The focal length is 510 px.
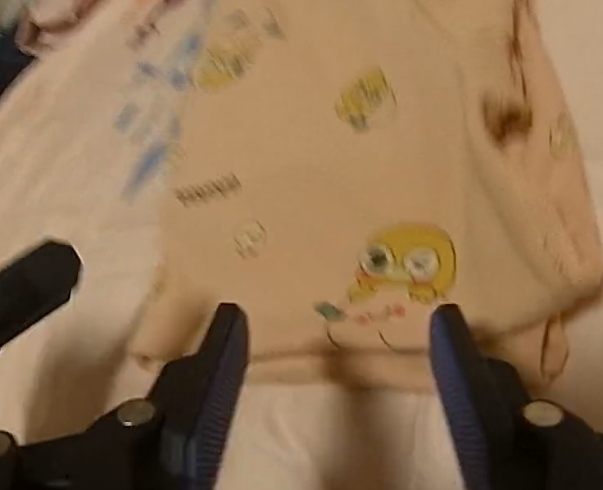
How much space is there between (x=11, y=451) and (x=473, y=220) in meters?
0.13

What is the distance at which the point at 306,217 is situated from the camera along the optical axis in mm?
187

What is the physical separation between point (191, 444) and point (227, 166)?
15.7 centimetres

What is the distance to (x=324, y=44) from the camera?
0.21m

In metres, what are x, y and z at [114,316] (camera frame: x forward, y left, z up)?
(0.250, 0.098, -0.039)

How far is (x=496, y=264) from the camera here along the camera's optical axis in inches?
5.34

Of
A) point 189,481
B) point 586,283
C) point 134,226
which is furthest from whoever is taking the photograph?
point 134,226

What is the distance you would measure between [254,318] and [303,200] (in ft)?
0.16

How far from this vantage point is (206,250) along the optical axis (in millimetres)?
210

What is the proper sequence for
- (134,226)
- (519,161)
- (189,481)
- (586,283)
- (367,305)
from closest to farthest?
(189,481)
(586,283)
(519,161)
(367,305)
(134,226)

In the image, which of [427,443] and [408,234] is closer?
[427,443]

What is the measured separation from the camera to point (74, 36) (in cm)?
55.9

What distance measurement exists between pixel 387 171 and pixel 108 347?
6.58 inches

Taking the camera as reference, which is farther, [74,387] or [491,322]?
[74,387]

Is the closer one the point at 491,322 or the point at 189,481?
the point at 189,481

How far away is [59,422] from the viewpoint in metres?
0.24

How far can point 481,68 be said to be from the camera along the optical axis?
0.15 metres

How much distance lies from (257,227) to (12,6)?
37.69 inches

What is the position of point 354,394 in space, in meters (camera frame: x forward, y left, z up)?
(0.159, -0.017, -0.049)

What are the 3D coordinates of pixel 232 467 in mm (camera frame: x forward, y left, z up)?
(172, 26, -82)

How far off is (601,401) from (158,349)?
0.17 metres

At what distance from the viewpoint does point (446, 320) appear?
0.349 feet

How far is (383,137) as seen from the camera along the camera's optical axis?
0.17m
